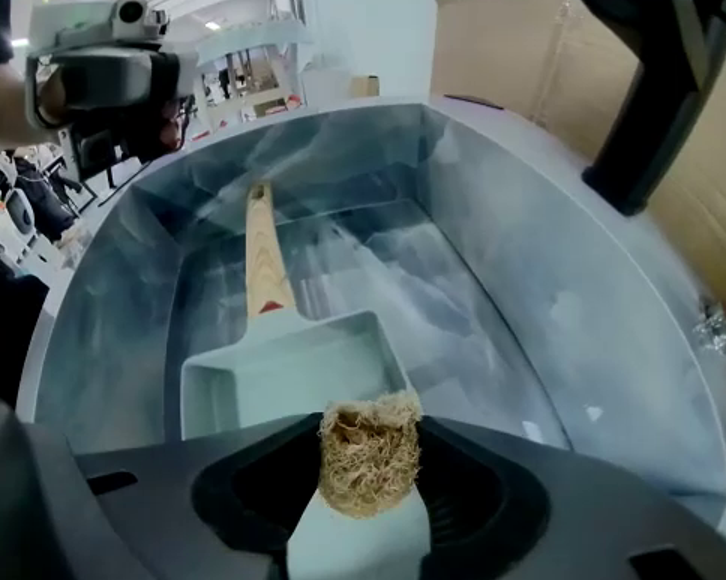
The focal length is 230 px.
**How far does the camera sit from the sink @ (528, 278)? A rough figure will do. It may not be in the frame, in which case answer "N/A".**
~15 centimeters.

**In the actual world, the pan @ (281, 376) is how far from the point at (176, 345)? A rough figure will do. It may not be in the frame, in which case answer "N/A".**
~12 centimeters.

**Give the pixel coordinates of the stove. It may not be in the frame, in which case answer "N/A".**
N/A

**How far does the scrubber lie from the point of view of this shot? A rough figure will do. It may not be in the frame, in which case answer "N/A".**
~7 centimeters.

